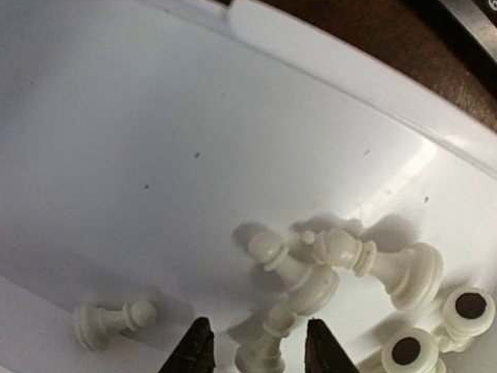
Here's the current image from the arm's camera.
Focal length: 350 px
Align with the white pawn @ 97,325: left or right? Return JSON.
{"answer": "left"}
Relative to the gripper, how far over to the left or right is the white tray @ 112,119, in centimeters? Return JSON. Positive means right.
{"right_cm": -4}
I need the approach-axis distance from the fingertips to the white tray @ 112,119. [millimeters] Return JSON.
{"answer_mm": 15}
